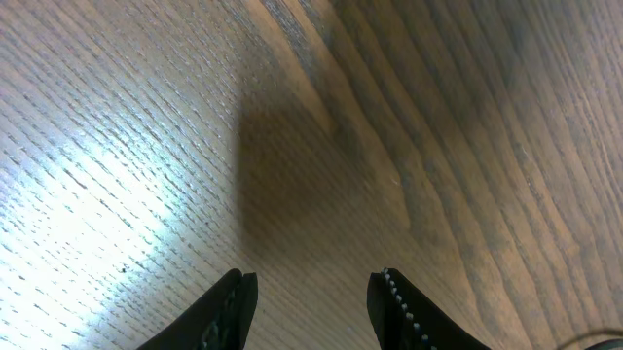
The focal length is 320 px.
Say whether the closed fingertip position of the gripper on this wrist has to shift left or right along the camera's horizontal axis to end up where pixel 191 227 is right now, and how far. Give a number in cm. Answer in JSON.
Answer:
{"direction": "left", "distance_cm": 4.8}

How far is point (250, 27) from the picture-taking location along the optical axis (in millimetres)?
112

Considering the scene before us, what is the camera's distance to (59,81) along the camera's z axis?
0.103 metres

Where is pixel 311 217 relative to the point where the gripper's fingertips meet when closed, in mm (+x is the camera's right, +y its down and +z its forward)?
(0, -16, 41)

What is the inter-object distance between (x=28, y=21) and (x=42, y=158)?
1.71 inches

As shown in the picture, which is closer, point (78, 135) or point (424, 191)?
point (78, 135)

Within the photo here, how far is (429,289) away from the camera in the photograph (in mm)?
162

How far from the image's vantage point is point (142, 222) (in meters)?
0.120

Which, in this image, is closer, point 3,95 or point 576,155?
point 3,95

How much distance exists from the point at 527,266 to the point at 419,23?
14.4 centimetres

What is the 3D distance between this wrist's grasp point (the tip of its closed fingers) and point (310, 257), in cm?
4.6

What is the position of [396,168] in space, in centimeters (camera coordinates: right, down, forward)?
(3.6, -0.3, 13.9)

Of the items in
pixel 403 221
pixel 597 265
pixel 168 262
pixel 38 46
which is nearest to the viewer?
pixel 38 46

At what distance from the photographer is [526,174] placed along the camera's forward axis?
15.7 cm

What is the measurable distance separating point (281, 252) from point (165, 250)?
4.7cm

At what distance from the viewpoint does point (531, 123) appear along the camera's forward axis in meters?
0.150

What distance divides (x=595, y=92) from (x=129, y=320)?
238mm

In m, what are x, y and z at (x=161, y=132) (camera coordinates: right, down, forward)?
(-0.055, -0.016, 0.114)

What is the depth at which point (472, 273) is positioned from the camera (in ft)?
0.545

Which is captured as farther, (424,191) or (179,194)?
(424,191)

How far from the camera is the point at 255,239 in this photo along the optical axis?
13.3cm

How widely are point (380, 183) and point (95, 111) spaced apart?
0.112 metres

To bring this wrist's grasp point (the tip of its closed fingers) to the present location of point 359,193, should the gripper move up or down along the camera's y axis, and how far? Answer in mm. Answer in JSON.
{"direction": "up", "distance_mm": 26}

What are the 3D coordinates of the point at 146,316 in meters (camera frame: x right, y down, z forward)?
(-0.070, 0.059, 0.130)

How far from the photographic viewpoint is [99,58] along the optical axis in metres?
0.104

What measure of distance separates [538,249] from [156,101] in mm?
201

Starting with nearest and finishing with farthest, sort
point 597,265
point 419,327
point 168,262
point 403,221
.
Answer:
point 419,327 < point 168,262 < point 403,221 < point 597,265
